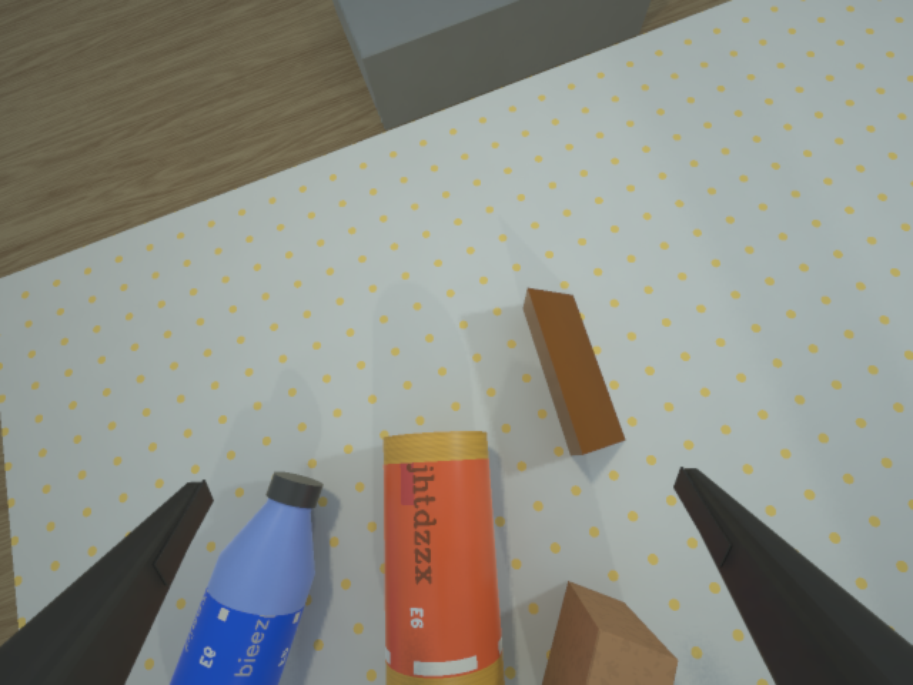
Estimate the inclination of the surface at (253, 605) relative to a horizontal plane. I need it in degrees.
approx. 21 degrees

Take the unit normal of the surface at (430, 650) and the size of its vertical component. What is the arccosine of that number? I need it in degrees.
approx. 5 degrees

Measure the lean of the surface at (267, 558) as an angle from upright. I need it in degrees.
approx. 60 degrees

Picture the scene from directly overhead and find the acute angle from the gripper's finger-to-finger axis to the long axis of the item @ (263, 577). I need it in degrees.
approx. 72 degrees

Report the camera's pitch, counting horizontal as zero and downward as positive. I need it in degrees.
approx. 74 degrees

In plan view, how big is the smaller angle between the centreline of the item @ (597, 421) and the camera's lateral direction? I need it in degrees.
approx. 75 degrees

